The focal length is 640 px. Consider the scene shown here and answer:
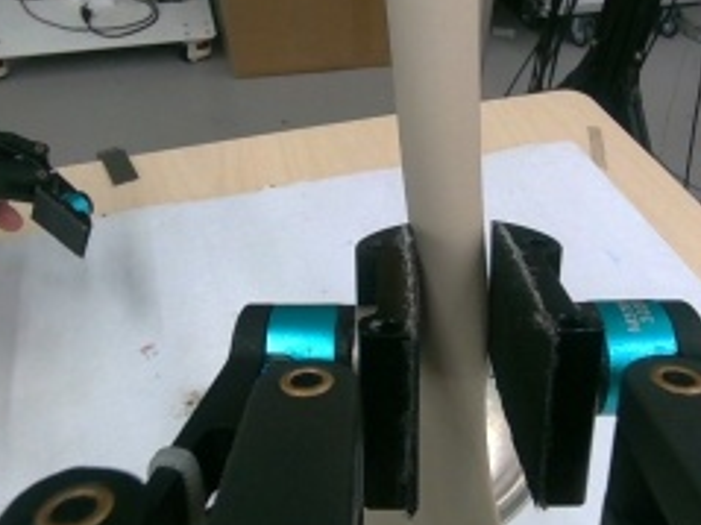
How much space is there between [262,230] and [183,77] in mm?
1546

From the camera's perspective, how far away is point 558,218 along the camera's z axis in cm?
46.7

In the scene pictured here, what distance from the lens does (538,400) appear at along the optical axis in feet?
0.265

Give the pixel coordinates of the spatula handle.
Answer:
(438, 83)

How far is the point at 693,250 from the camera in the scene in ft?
1.531

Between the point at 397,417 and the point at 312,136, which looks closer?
the point at 397,417

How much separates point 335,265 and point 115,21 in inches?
68.41

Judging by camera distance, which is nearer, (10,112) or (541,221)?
(541,221)

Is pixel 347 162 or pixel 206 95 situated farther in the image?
pixel 206 95

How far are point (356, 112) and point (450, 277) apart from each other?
168.5 centimetres

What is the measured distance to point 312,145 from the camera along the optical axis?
1.831ft

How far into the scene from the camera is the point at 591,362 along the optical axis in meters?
0.075

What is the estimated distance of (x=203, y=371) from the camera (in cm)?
37.1

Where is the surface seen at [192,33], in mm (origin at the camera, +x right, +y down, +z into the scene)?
(-451, -655, 1844)

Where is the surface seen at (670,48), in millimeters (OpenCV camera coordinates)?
(1083, -725, 2084)

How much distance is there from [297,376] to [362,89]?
1.831 meters

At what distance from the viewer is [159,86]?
71.66 inches

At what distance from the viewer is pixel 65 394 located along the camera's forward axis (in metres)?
0.361
